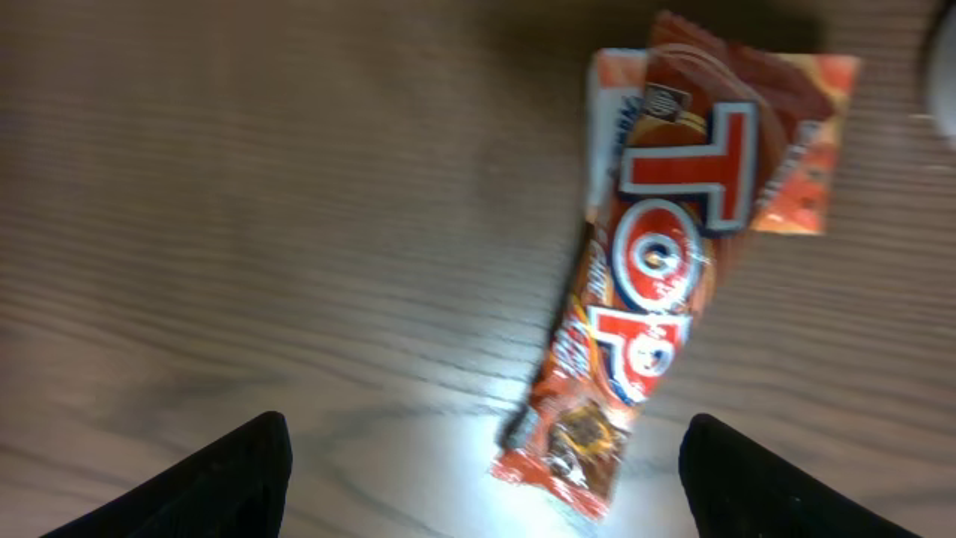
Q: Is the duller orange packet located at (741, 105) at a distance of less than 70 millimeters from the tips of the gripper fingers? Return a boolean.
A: false
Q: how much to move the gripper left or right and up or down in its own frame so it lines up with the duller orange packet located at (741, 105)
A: right 69 millimeters, up 55 millimeters
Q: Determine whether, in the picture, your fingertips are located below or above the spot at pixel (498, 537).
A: above
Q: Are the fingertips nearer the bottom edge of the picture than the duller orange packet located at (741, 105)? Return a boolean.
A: true
